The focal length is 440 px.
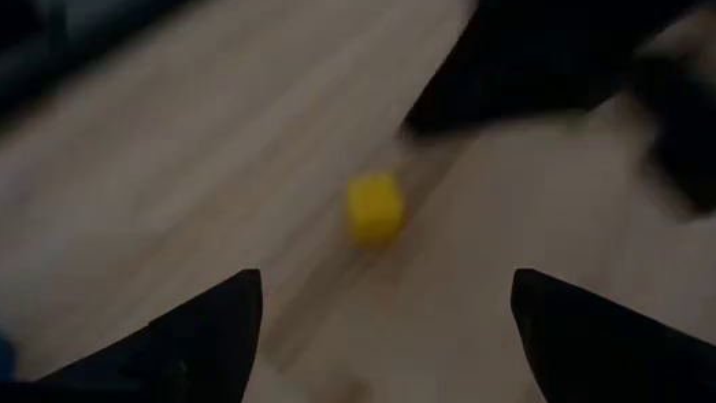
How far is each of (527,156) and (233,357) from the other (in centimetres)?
30.5

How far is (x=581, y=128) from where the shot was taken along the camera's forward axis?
36.2 centimetres

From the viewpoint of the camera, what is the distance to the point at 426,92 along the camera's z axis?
22.0 cm

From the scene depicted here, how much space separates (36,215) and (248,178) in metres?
0.137

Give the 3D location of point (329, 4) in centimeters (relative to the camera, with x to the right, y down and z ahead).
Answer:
(-2.7, -18.4, 42.0)

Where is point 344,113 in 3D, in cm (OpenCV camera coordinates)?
(-1.1, -6.9, 35.0)

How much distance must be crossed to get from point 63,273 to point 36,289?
0.054 ft

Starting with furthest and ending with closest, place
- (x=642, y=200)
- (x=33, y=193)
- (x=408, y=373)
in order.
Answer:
(x=642, y=200) > (x=33, y=193) > (x=408, y=373)

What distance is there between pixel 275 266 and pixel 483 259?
0.444 ft

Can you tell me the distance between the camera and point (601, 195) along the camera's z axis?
1.076 ft

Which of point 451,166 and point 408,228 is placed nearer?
point 408,228

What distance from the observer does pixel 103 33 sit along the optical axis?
35.6 centimetres

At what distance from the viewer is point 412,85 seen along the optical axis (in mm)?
372

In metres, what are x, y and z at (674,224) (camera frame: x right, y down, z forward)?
(0.228, 0.016, 0.320)

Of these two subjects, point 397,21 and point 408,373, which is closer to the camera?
point 408,373

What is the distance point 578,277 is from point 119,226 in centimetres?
30.1

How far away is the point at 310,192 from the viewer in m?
0.309

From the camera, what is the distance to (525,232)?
30.6 cm

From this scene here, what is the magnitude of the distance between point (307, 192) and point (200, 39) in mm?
183

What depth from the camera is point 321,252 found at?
28.5cm

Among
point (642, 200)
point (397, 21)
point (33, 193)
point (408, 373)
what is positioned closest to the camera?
point (408, 373)

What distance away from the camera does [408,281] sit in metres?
0.280

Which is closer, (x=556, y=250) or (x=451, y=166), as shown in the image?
(x=556, y=250)
